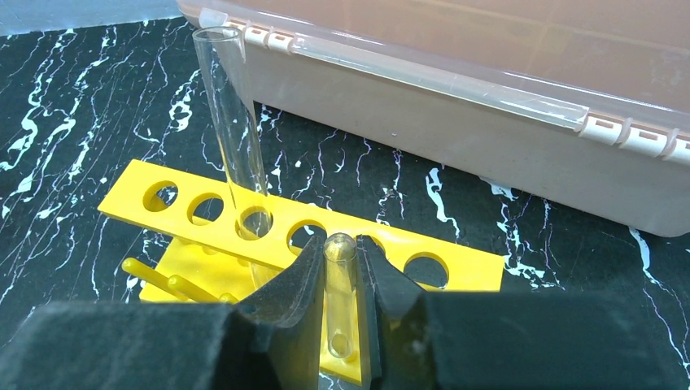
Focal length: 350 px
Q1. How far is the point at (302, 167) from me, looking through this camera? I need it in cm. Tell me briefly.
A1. 32.3 centimeters.

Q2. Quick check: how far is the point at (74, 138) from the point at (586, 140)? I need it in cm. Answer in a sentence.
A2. It comes to 45.6 centimeters.

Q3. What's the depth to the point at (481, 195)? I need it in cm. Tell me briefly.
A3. 29.4 centimeters from the camera.

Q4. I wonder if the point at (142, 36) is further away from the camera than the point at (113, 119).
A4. Yes.

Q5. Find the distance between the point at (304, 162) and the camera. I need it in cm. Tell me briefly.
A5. Maybe 32.7 centimeters.

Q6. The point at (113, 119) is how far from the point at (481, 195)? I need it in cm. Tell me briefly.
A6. Around 38.1 centimeters, point to point.

